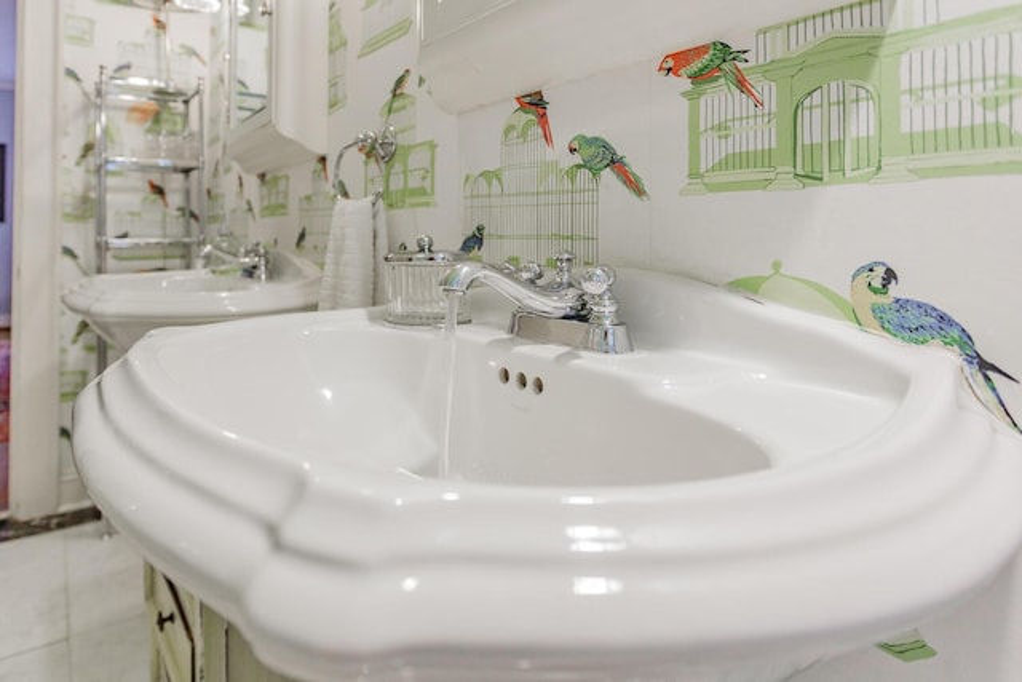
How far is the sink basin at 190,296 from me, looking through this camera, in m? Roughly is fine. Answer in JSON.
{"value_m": 1.65}
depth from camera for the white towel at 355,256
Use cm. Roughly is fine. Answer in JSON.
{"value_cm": 163}
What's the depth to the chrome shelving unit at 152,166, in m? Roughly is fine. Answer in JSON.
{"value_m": 2.85}
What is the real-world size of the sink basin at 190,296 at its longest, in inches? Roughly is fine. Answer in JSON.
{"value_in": 21}
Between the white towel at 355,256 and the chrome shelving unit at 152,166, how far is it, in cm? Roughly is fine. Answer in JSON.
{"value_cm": 163}
